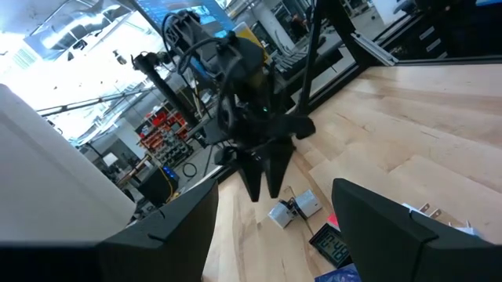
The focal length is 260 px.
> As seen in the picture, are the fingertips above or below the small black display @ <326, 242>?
above
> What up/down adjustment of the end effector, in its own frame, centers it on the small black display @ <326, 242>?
15.9 cm down
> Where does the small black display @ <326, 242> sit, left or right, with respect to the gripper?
right
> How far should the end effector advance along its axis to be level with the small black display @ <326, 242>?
14.7 cm
